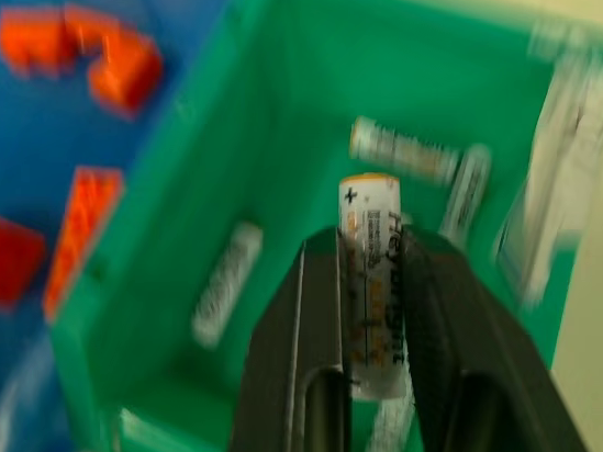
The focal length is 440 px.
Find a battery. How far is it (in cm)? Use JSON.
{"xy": [370, 195], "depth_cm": 9.4}
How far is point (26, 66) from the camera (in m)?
0.229
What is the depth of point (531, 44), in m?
0.145
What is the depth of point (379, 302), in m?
0.087
